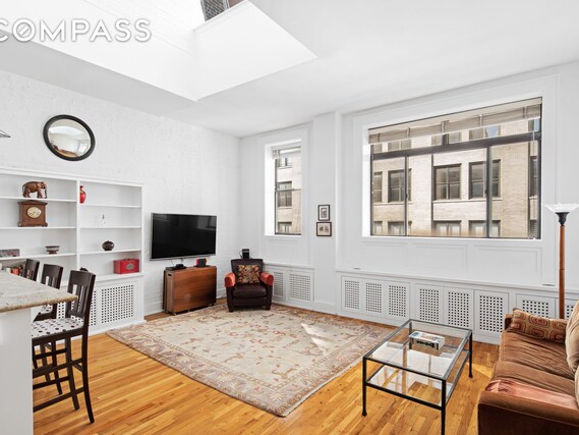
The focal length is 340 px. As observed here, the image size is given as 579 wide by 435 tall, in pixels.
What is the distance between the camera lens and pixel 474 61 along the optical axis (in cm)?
355

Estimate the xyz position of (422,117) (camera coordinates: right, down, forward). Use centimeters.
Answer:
(185, -138, 463)

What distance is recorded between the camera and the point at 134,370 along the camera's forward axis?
126 inches

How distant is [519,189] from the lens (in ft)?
13.3

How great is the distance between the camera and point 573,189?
3.51m

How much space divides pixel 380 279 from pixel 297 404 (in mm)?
2521

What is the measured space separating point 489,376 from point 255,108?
14.1 feet

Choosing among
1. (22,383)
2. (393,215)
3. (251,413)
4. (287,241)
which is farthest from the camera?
(287,241)

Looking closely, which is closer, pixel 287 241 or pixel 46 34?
pixel 46 34

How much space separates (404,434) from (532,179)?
3345 millimetres

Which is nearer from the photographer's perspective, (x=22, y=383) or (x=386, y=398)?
(x=22, y=383)

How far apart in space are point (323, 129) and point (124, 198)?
313 cm

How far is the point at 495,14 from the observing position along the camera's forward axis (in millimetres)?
2769

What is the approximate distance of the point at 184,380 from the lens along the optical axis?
119 inches

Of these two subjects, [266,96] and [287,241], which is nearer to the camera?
[266,96]

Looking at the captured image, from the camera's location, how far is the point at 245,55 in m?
3.96

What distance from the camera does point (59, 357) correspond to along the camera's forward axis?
3.51 m

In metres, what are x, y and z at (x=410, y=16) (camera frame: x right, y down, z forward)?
(1.02, -1.69, 2.81)

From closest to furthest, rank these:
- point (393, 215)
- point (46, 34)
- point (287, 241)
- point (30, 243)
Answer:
point (46, 34) < point (30, 243) < point (393, 215) < point (287, 241)

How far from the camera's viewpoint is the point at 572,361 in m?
2.06

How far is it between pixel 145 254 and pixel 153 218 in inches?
22.4

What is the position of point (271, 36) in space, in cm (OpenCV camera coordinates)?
(-20, -200, 371)

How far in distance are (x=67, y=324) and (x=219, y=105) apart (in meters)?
3.45
